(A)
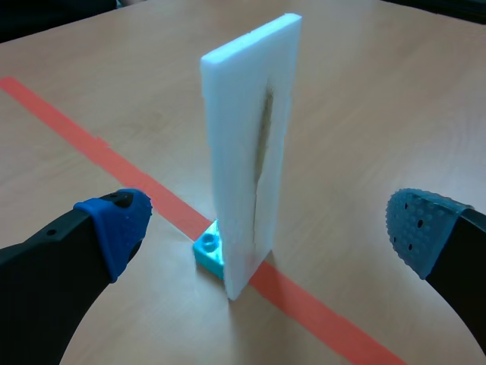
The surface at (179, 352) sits 6.3 in from the camera.
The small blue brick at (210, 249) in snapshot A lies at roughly 7.1 in from the camera.
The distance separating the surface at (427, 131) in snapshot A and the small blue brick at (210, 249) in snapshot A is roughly 9.7 in.
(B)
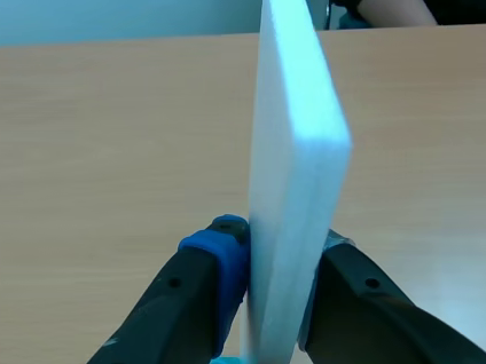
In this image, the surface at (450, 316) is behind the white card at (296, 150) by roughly 6.6 in.
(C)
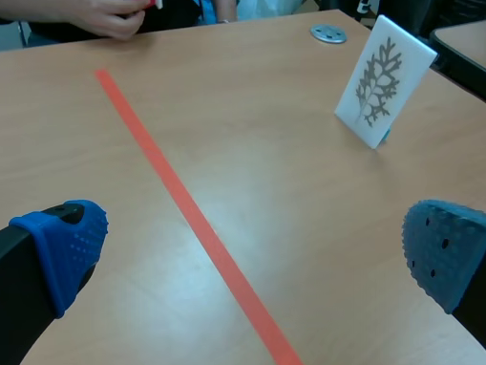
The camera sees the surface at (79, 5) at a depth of 21.5 in.
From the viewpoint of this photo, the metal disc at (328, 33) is 29.5 in away.
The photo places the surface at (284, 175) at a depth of 18.2 in.
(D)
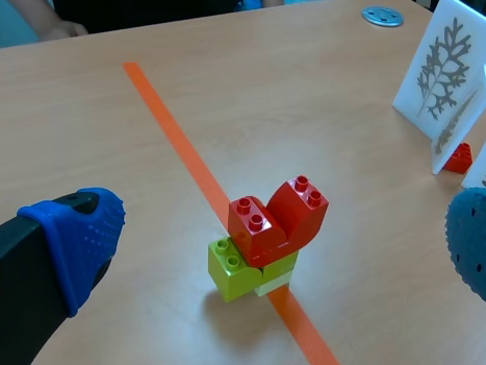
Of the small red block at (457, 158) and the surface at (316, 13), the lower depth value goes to the small red block at (457, 158).
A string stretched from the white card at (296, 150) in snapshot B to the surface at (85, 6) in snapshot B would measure 31.4 in.
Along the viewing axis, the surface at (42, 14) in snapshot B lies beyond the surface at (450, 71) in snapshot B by 13.1 in.
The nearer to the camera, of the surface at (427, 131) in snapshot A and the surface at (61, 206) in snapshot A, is the surface at (61, 206) in snapshot A.
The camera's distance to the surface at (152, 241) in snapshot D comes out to 14.3 in.
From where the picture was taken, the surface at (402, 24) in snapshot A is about 18.4 in away.
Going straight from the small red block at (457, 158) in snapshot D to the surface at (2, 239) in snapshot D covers 18.4 in.
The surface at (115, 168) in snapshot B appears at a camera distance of 12.3 in.
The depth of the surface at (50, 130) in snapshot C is 17.6 in.
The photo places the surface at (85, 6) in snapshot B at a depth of 29.7 in.
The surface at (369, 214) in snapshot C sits 17.3 in from the camera.
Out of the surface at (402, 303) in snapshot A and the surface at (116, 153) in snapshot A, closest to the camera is the surface at (402, 303) in snapshot A.
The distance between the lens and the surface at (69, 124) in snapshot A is 11.1 in.
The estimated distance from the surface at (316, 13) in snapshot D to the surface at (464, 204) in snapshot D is 26.3 in.
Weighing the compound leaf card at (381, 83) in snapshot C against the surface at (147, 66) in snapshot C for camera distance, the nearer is the compound leaf card at (381, 83) in snapshot C.
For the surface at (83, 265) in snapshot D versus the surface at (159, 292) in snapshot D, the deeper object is the surface at (159, 292) in snapshot D.
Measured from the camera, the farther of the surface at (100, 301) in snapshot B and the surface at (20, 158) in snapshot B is the surface at (20, 158) in snapshot B.
